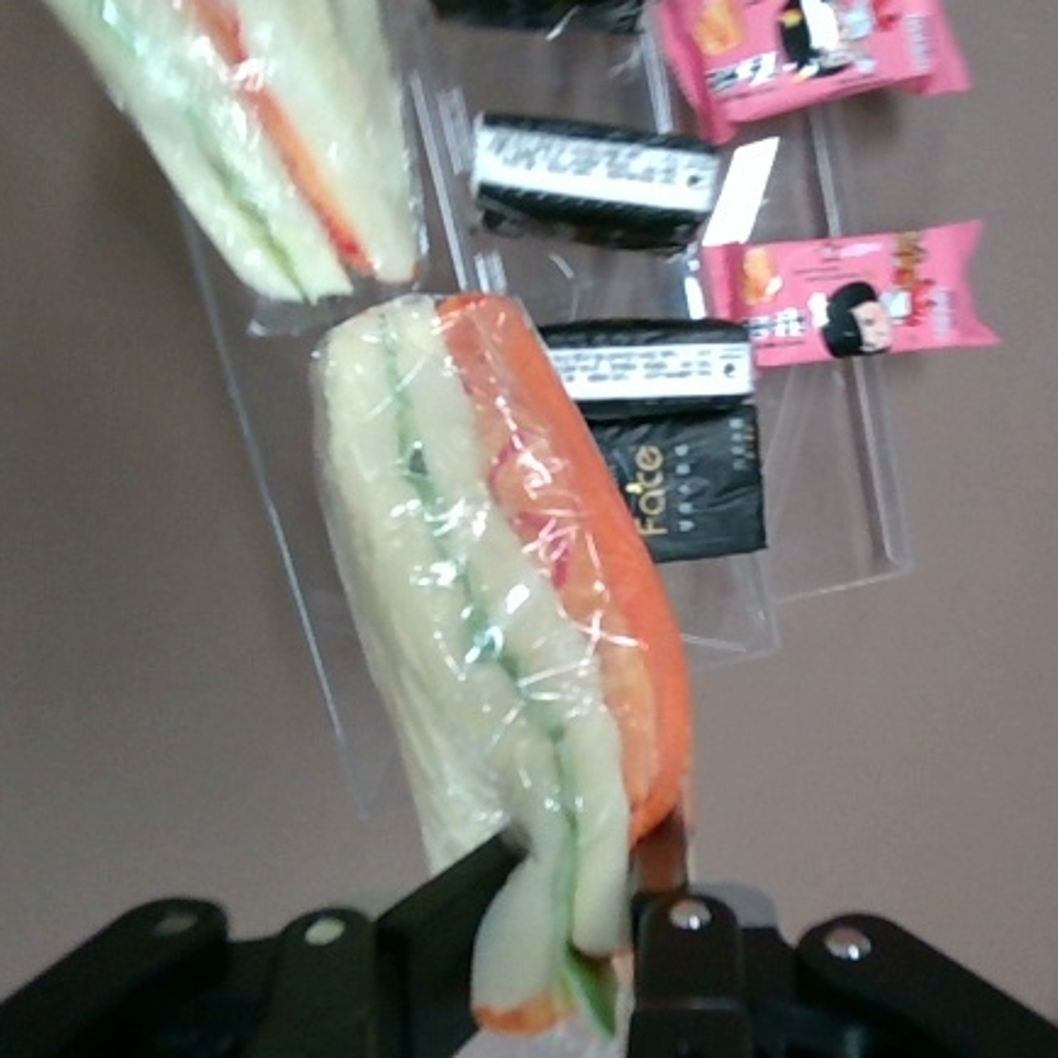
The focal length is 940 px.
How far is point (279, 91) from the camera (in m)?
0.213
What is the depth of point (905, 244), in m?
0.378
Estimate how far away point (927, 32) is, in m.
0.365
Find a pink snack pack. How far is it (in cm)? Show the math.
Pixel: (771, 47)
Edge pixels: (674, 74), (944, 16)
Apparent size = √((944 - 674)² + (74 - 16)²) = 276 px
True size ≈ 10.9 cm
Depth = focal length · true size / apparent size = 940 · 10.9 / 276 = 37.1 cm
